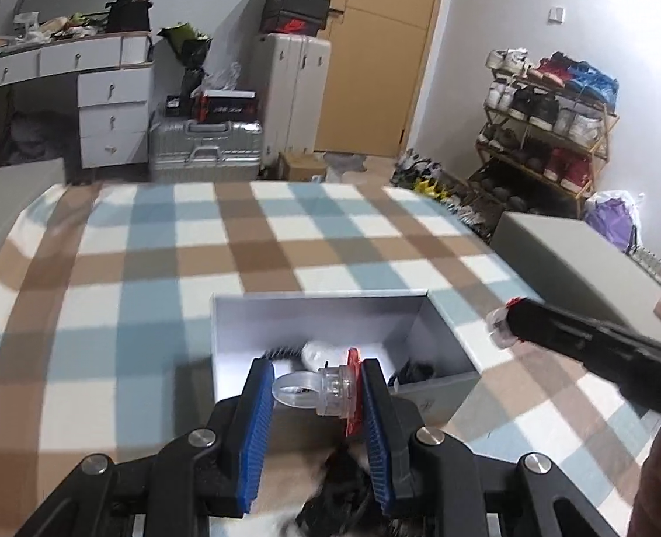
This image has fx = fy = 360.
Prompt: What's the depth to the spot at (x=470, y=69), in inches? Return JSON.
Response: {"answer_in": 76.6}

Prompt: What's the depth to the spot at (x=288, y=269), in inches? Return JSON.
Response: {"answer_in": 16.0}

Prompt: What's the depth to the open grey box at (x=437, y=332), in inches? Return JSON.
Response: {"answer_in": 11.3}

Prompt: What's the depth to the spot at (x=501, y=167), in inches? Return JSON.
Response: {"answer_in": 66.8}

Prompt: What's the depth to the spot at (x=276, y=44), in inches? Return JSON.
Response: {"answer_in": 54.3}

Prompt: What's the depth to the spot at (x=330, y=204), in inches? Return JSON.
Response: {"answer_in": 22.7}

